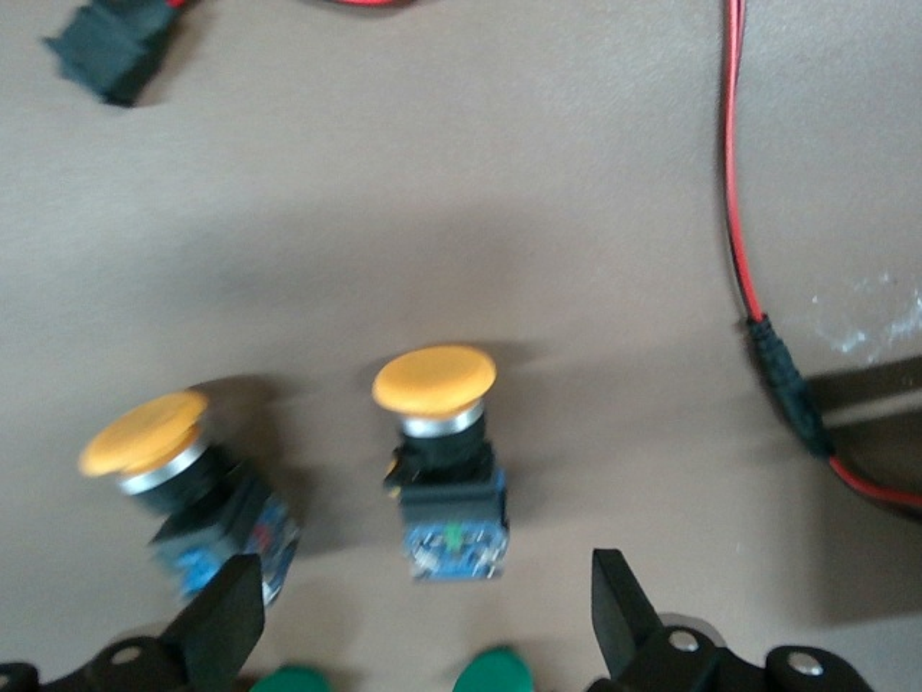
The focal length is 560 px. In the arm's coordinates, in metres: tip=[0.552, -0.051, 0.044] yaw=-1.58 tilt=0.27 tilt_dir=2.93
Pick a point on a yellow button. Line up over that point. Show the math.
Yellow button: at (440, 462)
Where the gripper would land: (438, 510)
Gap right in the image ≈ 0.001 m
Gap up in the image ≈ 0.018 m
Image right, in the arm's axes = (cos(yaw), sin(yaw)) = (cos(-1.58), sin(-1.58)) = (-0.009, -1.000)
Image up, in the arm's axes = (-sin(yaw), cos(yaw)) = (1.000, -0.009)
Move = gap right * image right + gap up * image up = 0.001 * (-0.009, -1.000) + 0.018 * (1.000, -0.009) = (0.018, -0.001) m
Goal = tip + move = (0.552, -0.051) + (0.018, -0.001) = (0.570, -0.052) m
Distance to move = sqrt(0.018^2 + (-0.001)^2) = 0.018 m
Lined up to begin with (within 0.02 m)? 0.018 < 0.02, so yes
